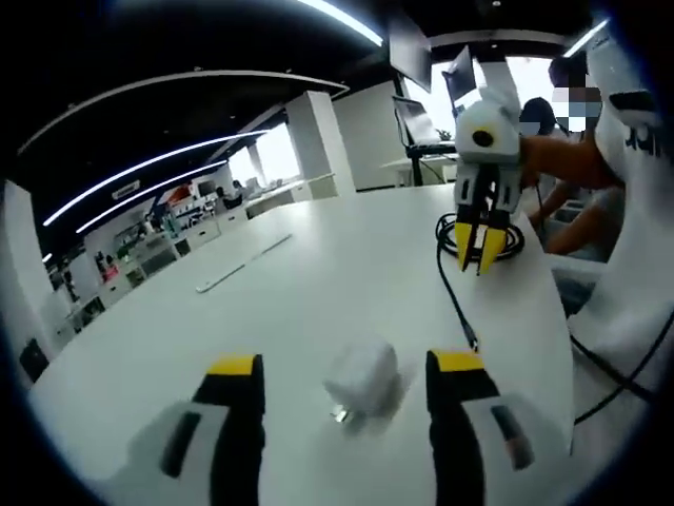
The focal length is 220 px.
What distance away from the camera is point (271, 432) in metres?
0.12

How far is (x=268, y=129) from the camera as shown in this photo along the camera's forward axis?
5.15 meters

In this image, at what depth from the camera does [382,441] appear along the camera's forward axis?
104 millimetres

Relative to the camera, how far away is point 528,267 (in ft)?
0.67

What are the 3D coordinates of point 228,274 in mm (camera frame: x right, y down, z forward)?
(-258, 51, 457)

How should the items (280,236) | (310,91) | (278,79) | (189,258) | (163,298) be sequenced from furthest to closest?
1. (310,91)
2. (278,79)
3. (189,258)
4. (280,236)
5. (163,298)

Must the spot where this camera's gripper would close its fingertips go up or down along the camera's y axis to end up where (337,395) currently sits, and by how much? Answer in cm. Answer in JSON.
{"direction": "down", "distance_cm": 4.5}

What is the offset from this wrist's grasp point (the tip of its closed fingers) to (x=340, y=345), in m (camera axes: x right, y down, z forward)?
(0.002, 0.039, 0.076)

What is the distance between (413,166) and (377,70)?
4233 mm

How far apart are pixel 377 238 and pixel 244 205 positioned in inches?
111.99

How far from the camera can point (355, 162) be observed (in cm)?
510.6

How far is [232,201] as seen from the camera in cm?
304.6

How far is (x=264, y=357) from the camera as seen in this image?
0.20 m

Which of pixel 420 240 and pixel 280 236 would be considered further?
pixel 280 236

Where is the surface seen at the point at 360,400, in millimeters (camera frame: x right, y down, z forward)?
(12, 90, 114)

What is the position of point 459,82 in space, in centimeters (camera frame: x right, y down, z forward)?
(84.7, -121.3, 106.9)

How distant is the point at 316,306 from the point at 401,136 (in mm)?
856

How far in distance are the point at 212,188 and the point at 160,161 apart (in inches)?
64.58

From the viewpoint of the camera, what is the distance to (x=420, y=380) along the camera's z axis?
5.57 inches

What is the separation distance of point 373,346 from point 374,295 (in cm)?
11.9

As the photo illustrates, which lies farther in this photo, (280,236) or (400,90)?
(400,90)

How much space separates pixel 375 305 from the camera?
0.797ft

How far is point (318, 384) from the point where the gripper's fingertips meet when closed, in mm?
74

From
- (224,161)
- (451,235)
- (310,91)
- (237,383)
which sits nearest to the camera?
(237,383)

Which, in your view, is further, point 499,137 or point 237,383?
point 499,137

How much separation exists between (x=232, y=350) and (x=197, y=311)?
17.0 centimetres

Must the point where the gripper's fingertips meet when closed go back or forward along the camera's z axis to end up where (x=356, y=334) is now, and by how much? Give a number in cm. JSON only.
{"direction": "forward", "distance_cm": 8.4}
